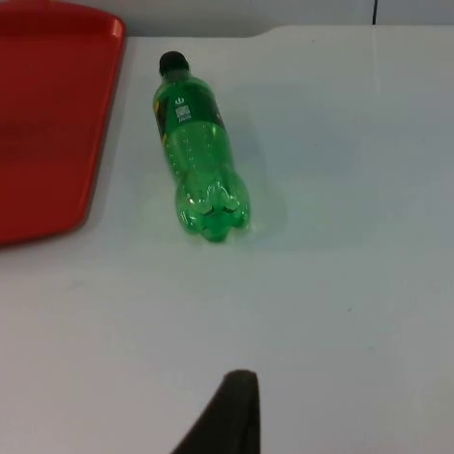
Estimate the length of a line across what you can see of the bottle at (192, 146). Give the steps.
Physical span ≈ 5.5 cm
Edge pixels: (167, 155), (226, 135)
Apparent span = √((226 − 167)² + (155 − 135)²) = 62 px
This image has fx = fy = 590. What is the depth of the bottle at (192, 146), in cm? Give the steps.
Depth = focal length × physical span ÷ apparent span = 590 × 5.5 ÷ 62 = 52.3 cm
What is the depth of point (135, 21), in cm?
72.6
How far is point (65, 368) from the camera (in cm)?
43.1
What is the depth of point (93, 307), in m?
0.46
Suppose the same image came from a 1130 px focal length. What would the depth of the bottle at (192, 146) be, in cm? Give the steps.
Depth = focal length × physical span ÷ apparent span = 1130 × 5.5 ÷ 62 = 100.2 cm
